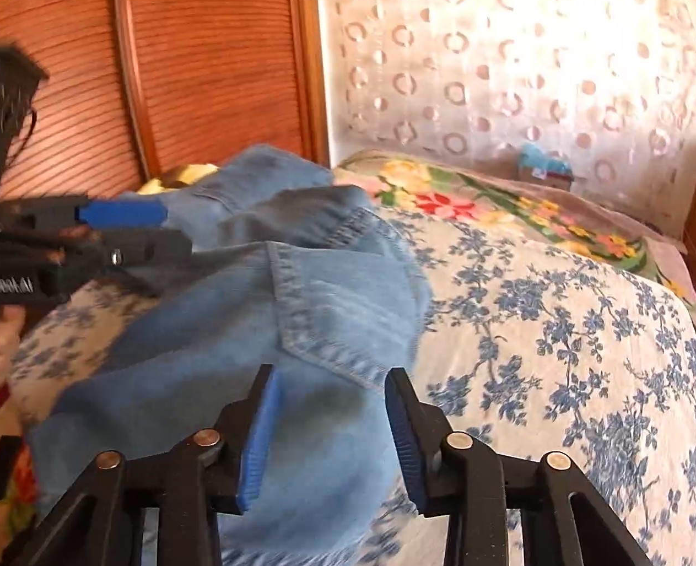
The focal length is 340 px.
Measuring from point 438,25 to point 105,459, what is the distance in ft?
6.99

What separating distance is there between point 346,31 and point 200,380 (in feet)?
7.47

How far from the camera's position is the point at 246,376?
12.7 centimetres

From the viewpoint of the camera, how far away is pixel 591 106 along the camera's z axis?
1291 mm

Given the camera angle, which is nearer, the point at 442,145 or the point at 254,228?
the point at 254,228

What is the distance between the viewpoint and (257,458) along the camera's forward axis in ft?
0.26

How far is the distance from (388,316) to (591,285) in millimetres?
275

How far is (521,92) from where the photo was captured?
1.48 m

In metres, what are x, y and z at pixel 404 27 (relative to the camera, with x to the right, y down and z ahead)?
(0.352, -1.493, 1.550)

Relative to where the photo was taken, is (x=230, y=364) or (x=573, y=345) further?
(x=573, y=345)

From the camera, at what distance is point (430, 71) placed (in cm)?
165.8

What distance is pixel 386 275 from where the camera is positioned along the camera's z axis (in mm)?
167

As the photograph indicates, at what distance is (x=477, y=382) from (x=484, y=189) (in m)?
1.10

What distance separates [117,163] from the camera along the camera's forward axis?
0.69m

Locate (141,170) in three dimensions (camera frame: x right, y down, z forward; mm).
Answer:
(-554, -307, 757)

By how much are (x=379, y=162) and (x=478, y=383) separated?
120.7 centimetres

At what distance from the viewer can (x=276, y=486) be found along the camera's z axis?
111mm

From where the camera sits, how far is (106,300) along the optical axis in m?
0.31

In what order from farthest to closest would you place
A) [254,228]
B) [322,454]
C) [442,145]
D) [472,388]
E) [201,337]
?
[442,145], [472,388], [254,228], [201,337], [322,454]

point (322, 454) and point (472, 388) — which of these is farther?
point (472, 388)

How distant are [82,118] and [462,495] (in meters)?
0.93

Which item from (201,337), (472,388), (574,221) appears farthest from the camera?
(574,221)

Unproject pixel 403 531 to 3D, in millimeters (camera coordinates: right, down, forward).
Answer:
(31, 131, 144)
